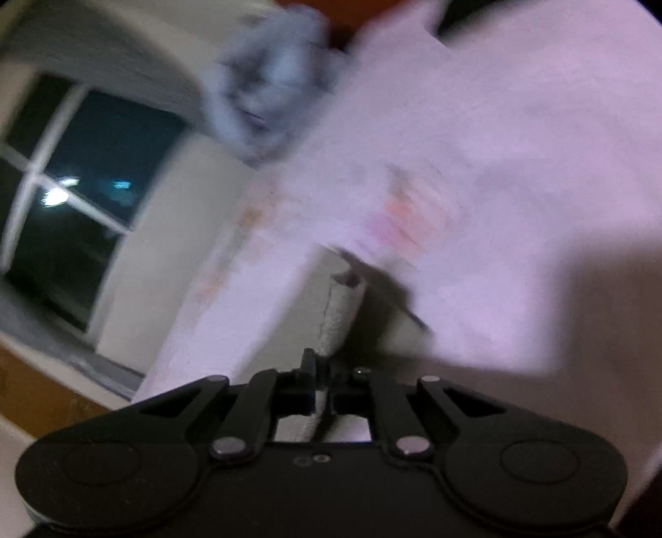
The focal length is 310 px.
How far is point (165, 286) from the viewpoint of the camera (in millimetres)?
1678

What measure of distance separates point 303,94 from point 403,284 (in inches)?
30.66

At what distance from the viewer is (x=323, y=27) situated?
0.692 meters

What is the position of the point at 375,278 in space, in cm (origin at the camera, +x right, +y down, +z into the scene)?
(2.9, 0.6, 20.0)

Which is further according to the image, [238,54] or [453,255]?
[238,54]

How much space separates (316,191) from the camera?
39.3 cm

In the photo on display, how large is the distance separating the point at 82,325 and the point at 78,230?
0.630 m

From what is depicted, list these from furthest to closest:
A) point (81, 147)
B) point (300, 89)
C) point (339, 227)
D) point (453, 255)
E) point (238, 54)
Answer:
1. point (81, 147)
2. point (300, 89)
3. point (238, 54)
4. point (339, 227)
5. point (453, 255)

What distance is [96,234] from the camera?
1.523m

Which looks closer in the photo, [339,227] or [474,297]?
[474,297]

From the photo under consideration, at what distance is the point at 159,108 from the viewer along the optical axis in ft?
4.632

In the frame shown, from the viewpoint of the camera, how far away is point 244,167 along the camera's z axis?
1.720 meters

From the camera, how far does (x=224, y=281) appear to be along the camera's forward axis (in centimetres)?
61.0

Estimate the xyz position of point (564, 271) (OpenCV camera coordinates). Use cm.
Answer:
(9.9, 0.0, 10.4)

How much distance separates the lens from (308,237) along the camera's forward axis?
0.325 metres

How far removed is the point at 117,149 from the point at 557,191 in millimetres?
2067

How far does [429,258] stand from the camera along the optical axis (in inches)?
6.70

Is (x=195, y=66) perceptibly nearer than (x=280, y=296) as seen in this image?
No

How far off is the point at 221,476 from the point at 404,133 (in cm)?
29.5

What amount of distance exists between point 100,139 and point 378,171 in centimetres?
197.5

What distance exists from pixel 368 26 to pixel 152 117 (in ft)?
4.703

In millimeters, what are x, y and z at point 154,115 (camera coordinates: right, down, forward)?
(-1061, -949, 1502)

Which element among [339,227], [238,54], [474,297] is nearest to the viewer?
[474,297]
